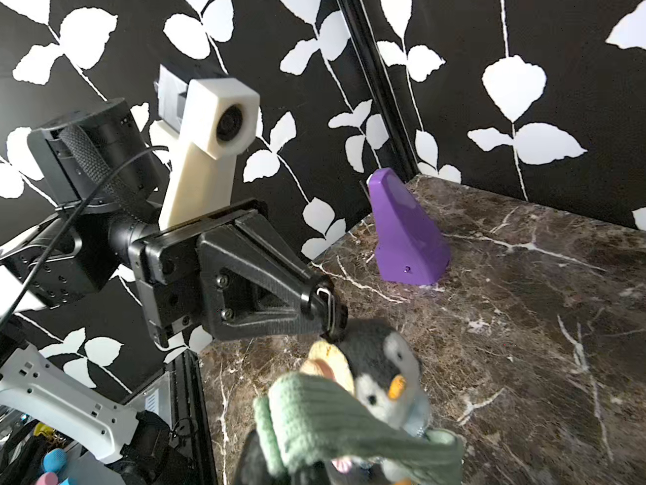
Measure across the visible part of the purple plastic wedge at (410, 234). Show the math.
Actual size ≈ 16.2 cm
Edge pixels: (406, 187), (416, 284)
Size in pixels = √((416 − 406)² + (284 − 187)²) = 98 px
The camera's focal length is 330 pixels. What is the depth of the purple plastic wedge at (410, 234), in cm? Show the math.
Distance from the camera = focal length × actual size / size in pixels = 330 × 16.2 / 98 = 54.6 cm
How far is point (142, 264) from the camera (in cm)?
17.4
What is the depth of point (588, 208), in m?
0.518
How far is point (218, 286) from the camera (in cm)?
17.7
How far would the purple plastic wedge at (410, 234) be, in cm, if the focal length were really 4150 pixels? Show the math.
Distance from the camera = focal length × actual size / size in pixels = 4150 × 16.2 / 98 = 686.0 cm
